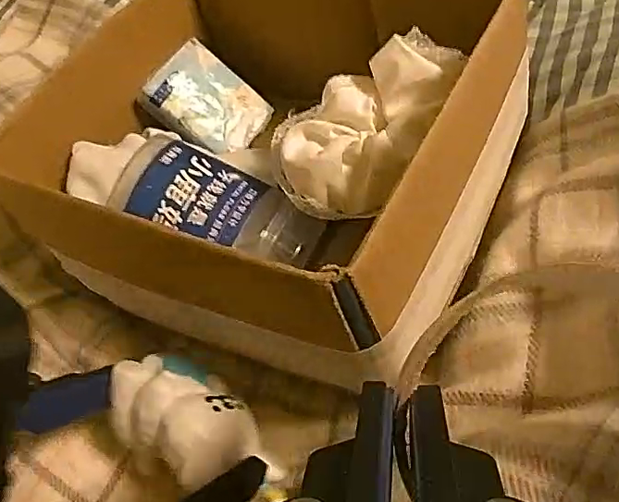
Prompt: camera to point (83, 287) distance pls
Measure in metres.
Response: Depth: 0.313 m.

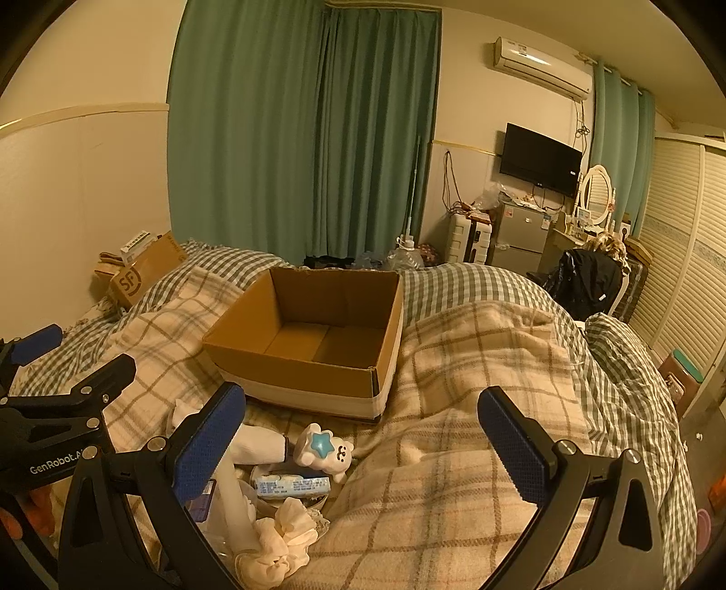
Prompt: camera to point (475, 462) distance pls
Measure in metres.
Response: Depth: 0.196 m.

